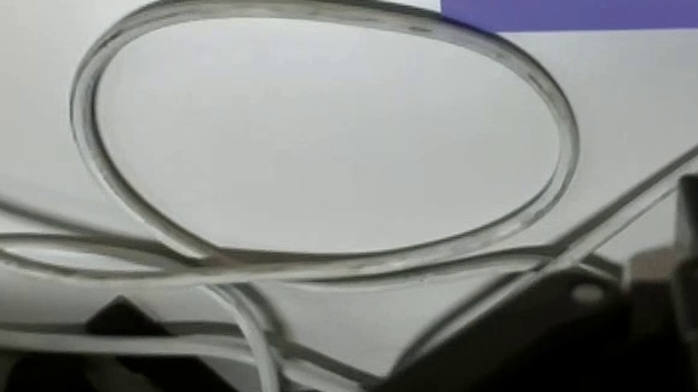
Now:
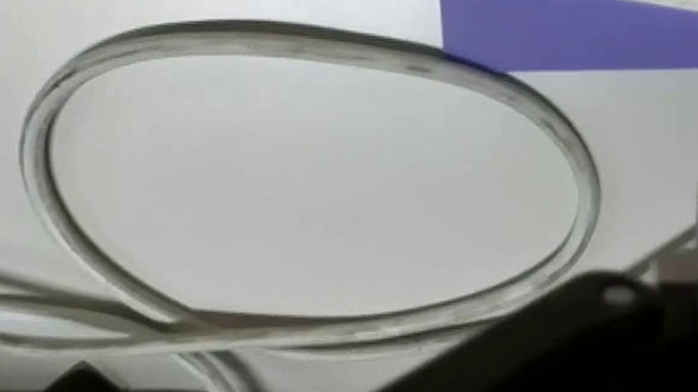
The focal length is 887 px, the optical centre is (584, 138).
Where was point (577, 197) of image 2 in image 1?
[559, 144]
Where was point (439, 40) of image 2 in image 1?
[438, 4]
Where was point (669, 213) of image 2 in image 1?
[638, 159]
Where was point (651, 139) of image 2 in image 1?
[623, 92]
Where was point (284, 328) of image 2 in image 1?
[301, 263]
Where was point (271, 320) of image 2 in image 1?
[289, 256]
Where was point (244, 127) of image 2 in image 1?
[267, 82]
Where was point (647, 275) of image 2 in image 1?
[621, 213]
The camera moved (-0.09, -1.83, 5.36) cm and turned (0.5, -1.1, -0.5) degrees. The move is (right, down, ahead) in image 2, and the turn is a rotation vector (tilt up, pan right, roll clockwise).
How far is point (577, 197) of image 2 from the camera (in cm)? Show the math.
Match in image 1: (559, 144)
Lens distortion: small
Without the rotation = (559, 144) rotated by (-0.5, 1.1, 0.5) degrees = (576, 152)
Disparity in y = 152 − 197 = -45 px
Pixels from centre = 152 − 138 = 14 px
Depth = (focal length × move down − pixels from centre × move ahead) / disparity = (887 × (-1.83) − 14 × 5.36) / (-45) = (-1623.21 − 75.04) / (-45) = -1698.25 / (-45) = 37.7 cm
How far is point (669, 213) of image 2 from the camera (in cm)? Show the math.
Match in image 1: (638, 159)
Lens distortion: small
Without the rotation = (638, 159) rotated by (-0.5, 1.1, 0.5) degrees = (655, 167)
Disparity in y = 167 − 213 = -46 px
Pixels from centre = 167 − 138 = 29 px
Depth = (focal length × move down − pixels from centre × move ahead) / disparity = (887 × (-1.83) − 29 × 5.36) / (-46) = (-1623.21 − 155.44) / (-46) = -1778.65 / (-46) = 38.7 cm
